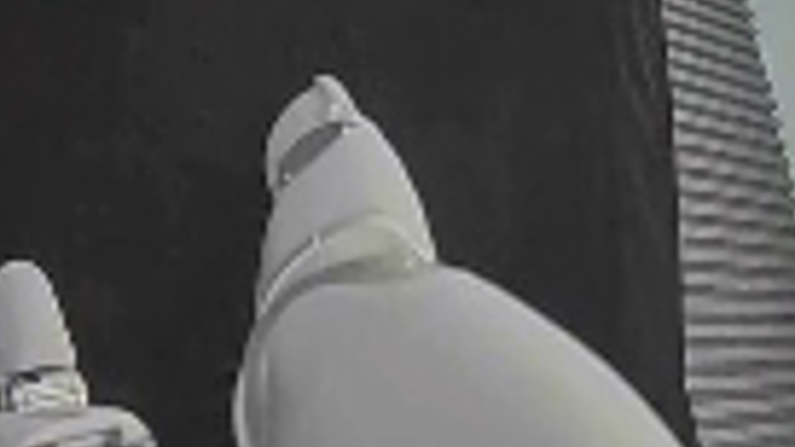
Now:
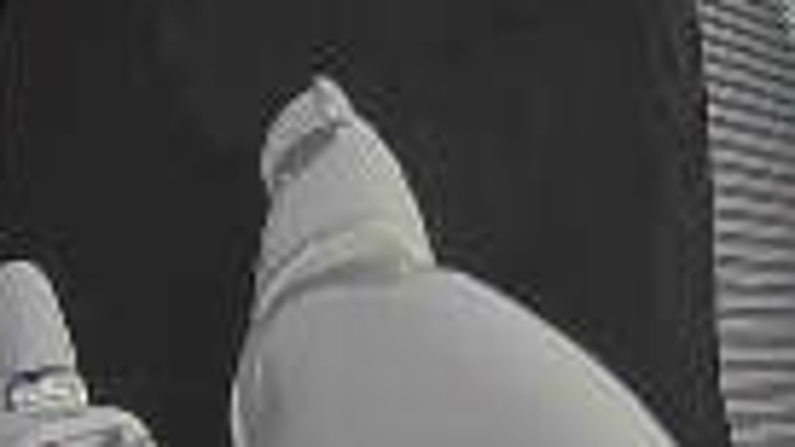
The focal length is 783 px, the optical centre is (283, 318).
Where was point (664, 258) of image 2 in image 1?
[630, 263]
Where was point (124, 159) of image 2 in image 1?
[87, 169]
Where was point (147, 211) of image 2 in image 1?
[111, 221]
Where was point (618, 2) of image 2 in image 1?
[583, 9]
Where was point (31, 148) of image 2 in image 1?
out of view
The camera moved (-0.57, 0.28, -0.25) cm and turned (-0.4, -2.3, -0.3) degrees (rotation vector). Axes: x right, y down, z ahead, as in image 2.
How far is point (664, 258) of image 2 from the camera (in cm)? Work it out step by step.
Match in image 1: (630, 263)
Lens distortion: too large to triangulate
Depth ~ 121.4 cm
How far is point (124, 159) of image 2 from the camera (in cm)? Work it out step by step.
Match in image 1: (87, 169)
Lens distortion: too large to triangulate
Depth ~ 89.1 cm
